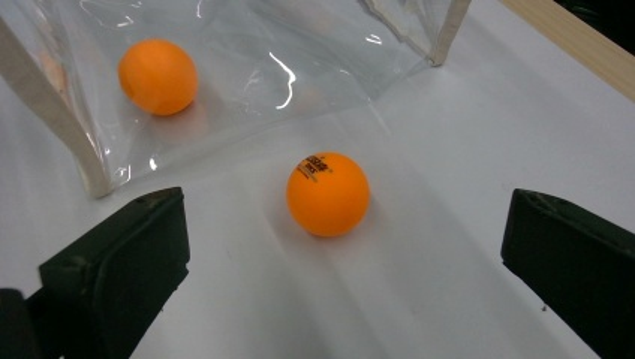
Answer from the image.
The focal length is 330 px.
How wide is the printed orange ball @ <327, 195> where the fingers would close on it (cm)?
Just about 3.8 centimeters.

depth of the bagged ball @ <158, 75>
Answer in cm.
The camera is 16.7 centimeters from the bagged ball @ <158, 75>.

